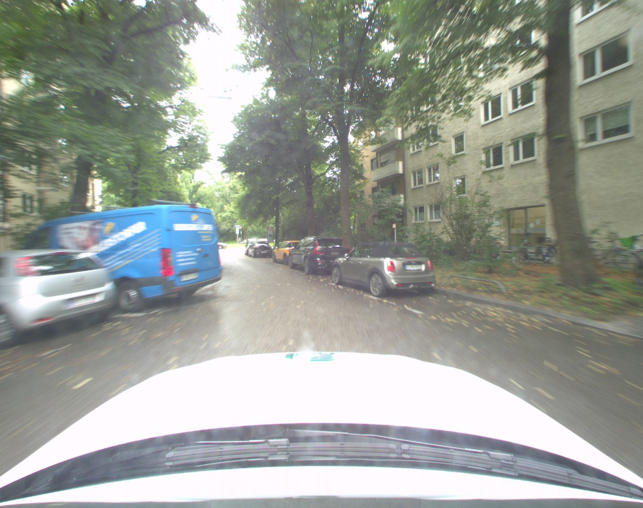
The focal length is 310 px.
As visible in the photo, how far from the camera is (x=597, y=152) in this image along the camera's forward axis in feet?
44.5

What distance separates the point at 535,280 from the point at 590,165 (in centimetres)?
920

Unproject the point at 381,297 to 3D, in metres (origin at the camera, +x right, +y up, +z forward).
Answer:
(1.51, -1.07, 8.01)

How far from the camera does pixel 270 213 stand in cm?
3350

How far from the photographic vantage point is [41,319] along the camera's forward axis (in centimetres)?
465

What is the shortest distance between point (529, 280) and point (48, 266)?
35.2ft

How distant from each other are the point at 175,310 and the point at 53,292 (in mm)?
2170

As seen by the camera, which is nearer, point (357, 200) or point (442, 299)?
point (442, 299)

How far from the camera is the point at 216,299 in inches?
309

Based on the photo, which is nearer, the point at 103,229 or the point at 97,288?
the point at 97,288

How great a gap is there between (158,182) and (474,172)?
22.7 meters

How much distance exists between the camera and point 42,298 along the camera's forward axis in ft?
15.3

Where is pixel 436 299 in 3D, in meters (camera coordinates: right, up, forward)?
(2.77, -1.08, 7.73)

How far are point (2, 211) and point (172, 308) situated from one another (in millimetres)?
7107

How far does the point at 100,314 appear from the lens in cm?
542

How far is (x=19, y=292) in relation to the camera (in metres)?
4.53

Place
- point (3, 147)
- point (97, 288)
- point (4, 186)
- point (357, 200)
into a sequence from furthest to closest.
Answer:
point (357, 200), point (4, 186), point (3, 147), point (97, 288)

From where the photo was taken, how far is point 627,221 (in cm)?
1291

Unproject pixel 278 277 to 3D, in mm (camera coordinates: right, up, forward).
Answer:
(-1729, -871, 12143)

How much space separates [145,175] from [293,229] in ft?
42.2

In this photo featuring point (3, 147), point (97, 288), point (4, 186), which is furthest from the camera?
point (4, 186)

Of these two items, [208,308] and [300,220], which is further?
[300,220]

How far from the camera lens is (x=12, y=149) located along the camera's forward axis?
258 inches
